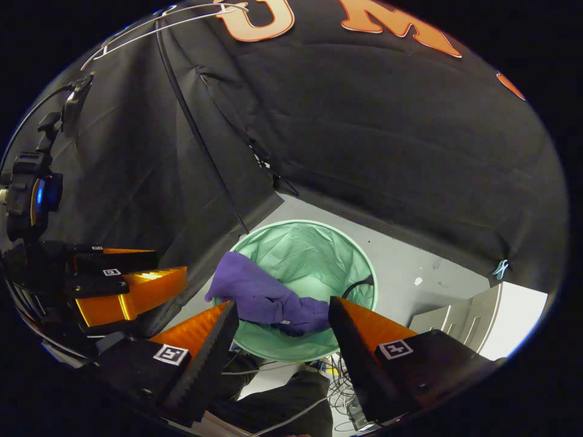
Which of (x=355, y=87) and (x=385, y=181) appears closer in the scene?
(x=355, y=87)

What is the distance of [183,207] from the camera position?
3.038ft

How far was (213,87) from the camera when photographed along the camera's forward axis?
641 millimetres

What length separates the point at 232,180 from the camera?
1008mm

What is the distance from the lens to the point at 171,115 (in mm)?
624

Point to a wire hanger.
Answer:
(160, 24)

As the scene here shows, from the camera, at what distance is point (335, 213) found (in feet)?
3.844

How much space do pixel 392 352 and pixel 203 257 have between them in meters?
1.305

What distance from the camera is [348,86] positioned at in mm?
499

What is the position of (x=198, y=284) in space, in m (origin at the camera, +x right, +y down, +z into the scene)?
(-0.605, 0.495, 1.116)

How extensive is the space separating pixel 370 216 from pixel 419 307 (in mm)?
644

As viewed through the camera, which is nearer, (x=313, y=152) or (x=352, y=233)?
(x=313, y=152)

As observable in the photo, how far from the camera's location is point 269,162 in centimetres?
106.9

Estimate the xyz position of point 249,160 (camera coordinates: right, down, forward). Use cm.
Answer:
(-22.1, -35.8, 100.7)

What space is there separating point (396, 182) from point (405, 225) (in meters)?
0.352

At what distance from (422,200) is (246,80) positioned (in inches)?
39.02

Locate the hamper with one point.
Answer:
[339,255]

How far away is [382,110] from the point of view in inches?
20.82

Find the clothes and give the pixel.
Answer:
(266, 295)
